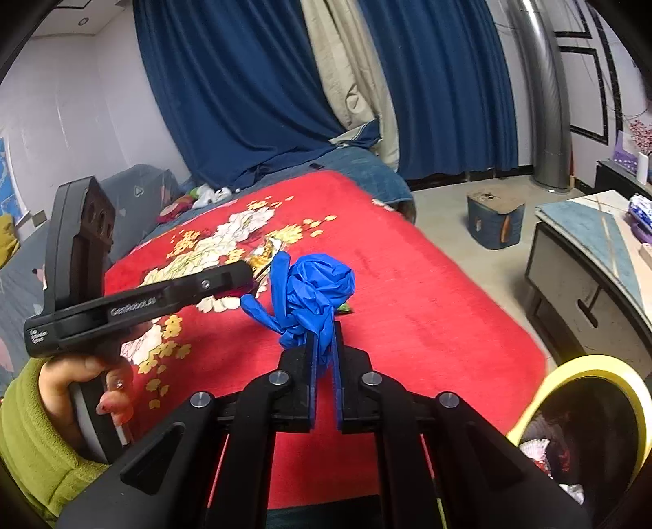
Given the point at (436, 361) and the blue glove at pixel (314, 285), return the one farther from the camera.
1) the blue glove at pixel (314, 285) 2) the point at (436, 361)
2)
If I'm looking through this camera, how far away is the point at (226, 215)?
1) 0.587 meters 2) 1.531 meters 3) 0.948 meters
1)
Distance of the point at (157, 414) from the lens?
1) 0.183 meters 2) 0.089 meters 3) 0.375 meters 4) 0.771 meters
1)
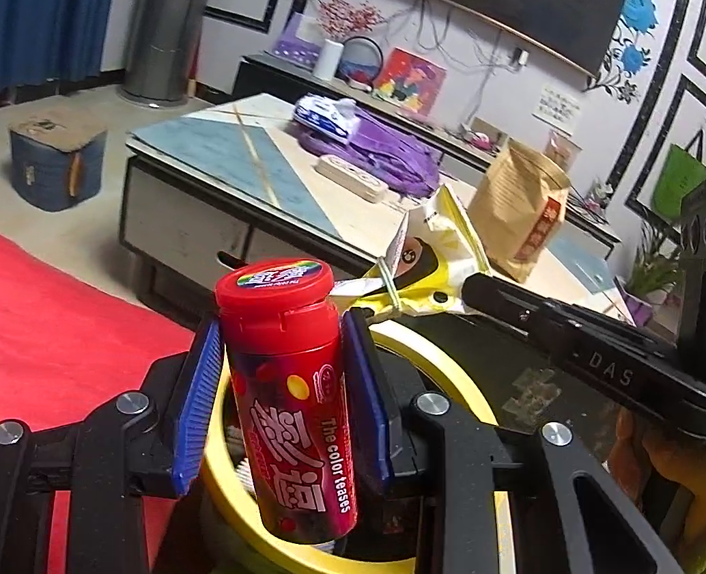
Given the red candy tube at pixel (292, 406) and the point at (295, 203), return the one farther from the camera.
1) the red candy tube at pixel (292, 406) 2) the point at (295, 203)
2)
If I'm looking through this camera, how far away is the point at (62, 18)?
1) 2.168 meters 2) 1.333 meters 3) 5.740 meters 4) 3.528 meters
2)
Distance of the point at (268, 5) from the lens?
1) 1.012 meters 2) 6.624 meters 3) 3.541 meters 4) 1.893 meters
4)
